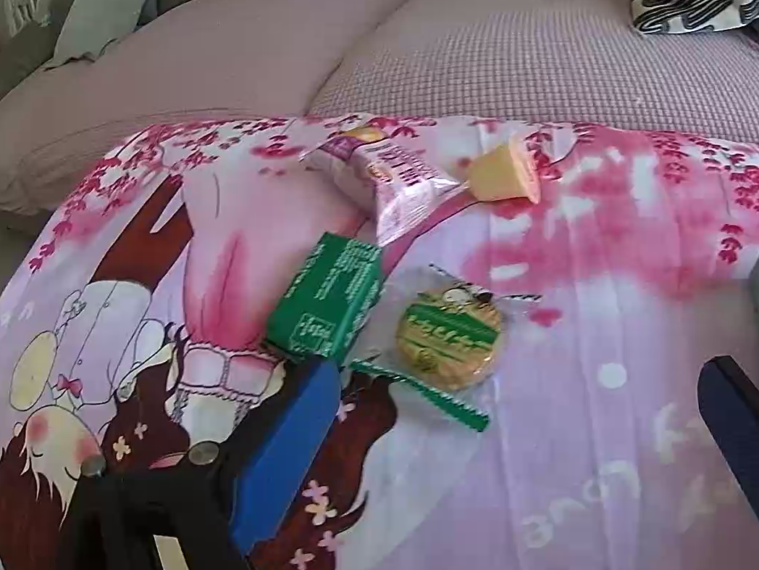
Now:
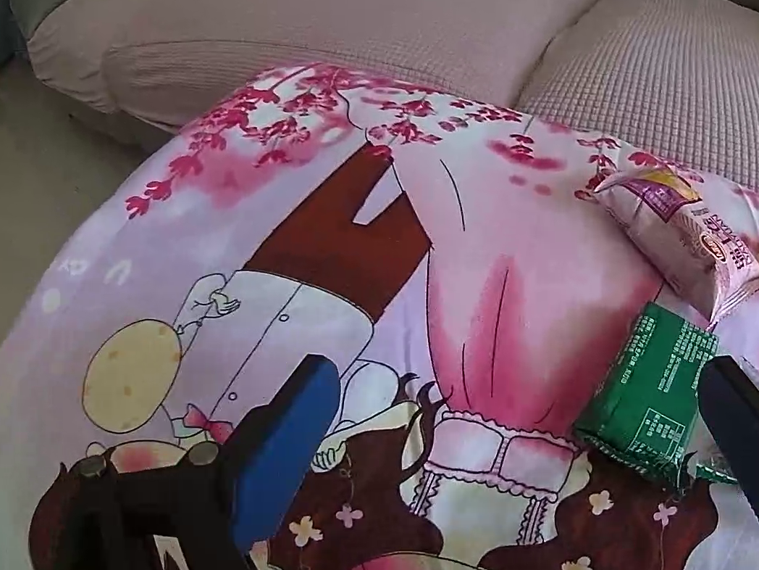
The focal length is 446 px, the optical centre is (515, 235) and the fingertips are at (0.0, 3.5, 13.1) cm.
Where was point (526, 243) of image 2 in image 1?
[257, 215]
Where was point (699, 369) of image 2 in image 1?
[356, 276]
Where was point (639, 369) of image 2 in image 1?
[302, 285]
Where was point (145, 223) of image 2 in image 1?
[40, 274]
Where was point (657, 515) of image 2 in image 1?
[337, 412]
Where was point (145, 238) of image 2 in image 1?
[40, 284]
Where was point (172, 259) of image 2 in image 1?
[54, 291]
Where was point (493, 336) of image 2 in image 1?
[222, 286]
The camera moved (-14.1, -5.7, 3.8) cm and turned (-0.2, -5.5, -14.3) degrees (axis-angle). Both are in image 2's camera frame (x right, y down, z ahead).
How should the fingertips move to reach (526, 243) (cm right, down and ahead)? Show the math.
Match in image 1: (257, 215)
Lens distortion: too large to triangulate
Depth by eye: about 23.4 cm
Right of the camera = (x - centre x) * depth / focal length = (526 - 515) * 23.4 / 446 = 0.6 cm
Down from the camera = (y - centre y) * depth / focal length = (243 - 235) * 23.4 / 446 = 0.4 cm
From the fingertips = (right, down, depth) - fingertips = (0.6, 0.4, 23.4) - (0.0, 3.5, 13.1) = (0.6, -3.1, 10.3) cm
Between the fingers? no
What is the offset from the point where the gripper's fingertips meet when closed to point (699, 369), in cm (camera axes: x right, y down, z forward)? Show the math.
Match in image 1: (356, 276)
Lens distortion: too large to triangulate
Depth by eye: about 17.8 cm
Right of the camera: about 8.1 cm
Down from the camera: about 5.9 cm
From the fingertips = (right, down, depth) - fingertips = (8.1, 5.9, 17.8) - (0.0, 3.5, 13.1) = (8.1, 2.4, 4.7) cm
Between the fingers? no
